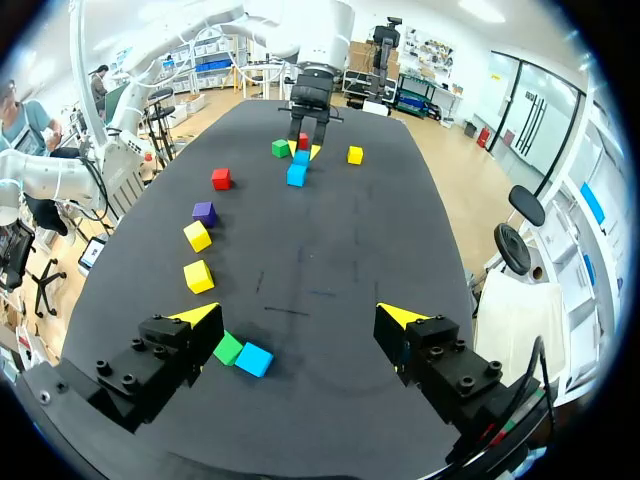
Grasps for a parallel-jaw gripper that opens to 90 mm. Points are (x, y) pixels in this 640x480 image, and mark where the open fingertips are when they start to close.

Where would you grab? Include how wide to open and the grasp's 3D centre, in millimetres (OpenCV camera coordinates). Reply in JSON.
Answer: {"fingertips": [[341, 155], [366, 161]], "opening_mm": 61, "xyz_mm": [115, -178, 475]}

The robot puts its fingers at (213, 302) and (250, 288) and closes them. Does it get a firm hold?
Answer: No

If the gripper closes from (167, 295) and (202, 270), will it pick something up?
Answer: No

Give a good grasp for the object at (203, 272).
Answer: [[185, 287], [218, 274]]

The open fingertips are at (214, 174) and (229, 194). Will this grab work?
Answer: Yes

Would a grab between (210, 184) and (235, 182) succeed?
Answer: Yes

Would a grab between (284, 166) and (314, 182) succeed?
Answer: Yes

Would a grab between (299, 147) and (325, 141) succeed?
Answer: Yes

